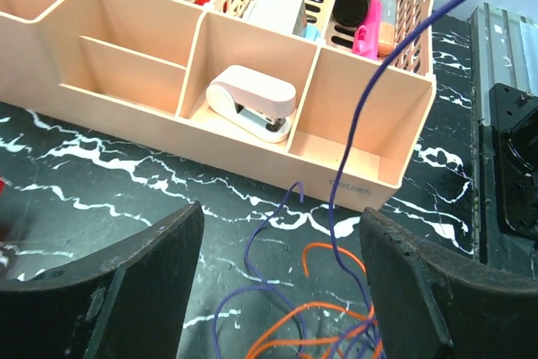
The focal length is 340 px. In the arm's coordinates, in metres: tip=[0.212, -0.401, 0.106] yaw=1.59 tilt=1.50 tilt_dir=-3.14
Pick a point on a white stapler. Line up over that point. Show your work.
White stapler: pixel (252, 101)
Where the gripper would land: (253, 280)
Offset right in the image ≈ -0.014 m
Offset up in the image ≈ 0.105 m
Image right, in the arm's axes = (cos(yaw), sin(yaw)) = (cos(1.59), sin(1.59)) = (-0.019, 1.000)
Image up, in the arm's axes = (-sin(yaw), cos(yaw)) = (-1.000, -0.019)
Move = offset right * image right + offset up * image up = -0.014 * (-0.019, 1.000) + 0.105 * (-1.000, -0.019) = (-0.105, -0.016) m
Goal = tip + move = (0.212, -0.401) + (-0.105, -0.016) = (0.107, -0.417) m
Distance to move = sqrt((-0.105)^2 + (-0.016)^2) = 0.106 m
Lined up before moving (within 0.02 m)? 0.106 >= 0.02, so no
